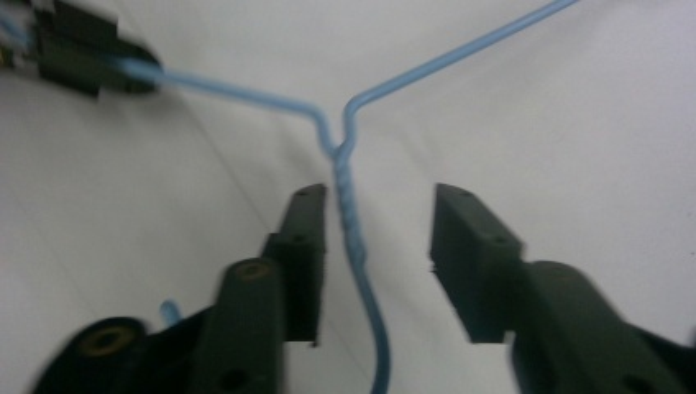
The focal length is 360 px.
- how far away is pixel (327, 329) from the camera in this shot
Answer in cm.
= 17.1
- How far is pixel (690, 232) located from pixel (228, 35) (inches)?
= 9.4
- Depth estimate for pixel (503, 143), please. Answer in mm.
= 168
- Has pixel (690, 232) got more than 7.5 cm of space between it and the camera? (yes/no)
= Yes
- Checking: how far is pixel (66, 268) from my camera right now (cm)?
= 16.8
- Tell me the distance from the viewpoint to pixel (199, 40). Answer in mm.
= 164
